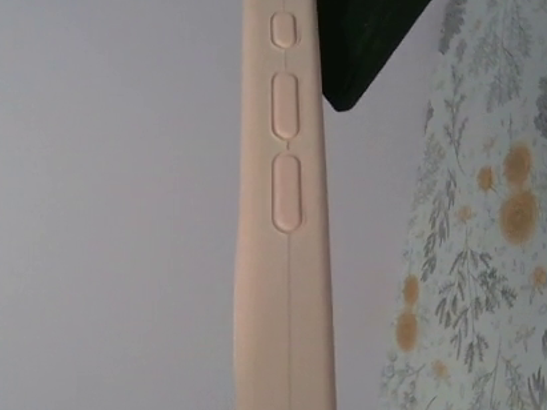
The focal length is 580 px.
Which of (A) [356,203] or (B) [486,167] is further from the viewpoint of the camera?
(A) [356,203]

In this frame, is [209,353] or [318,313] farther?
[209,353]

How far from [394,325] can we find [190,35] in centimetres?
34.2

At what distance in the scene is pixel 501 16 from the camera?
488 millimetres

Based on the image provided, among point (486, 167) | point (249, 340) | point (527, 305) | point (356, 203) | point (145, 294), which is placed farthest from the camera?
point (356, 203)

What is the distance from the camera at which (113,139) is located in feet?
1.643

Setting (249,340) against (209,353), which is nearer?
(249,340)

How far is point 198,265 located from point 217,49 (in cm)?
19.4

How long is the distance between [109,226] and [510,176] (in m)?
0.335

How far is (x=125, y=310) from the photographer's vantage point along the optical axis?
0.517 m

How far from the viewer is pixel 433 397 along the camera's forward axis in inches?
19.77

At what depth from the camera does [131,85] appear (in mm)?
501

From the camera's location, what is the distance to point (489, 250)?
0.460m

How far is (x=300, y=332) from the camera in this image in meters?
0.070

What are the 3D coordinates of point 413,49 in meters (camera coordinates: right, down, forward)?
(0.137, -0.151, 0.573)

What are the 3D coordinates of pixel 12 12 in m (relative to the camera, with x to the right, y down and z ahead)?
(-0.211, -0.155, 0.471)

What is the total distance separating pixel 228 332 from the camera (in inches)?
21.46

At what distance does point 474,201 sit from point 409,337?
0.152 meters

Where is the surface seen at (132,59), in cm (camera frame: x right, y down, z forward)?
(-12.1, -12.4, 49.9)

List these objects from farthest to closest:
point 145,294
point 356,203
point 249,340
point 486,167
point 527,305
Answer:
point 356,203 > point 145,294 > point 486,167 > point 527,305 > point 249,340

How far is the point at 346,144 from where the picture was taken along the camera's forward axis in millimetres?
563

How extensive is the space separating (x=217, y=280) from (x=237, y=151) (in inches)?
4.77

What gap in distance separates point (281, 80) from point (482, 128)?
44.4cm
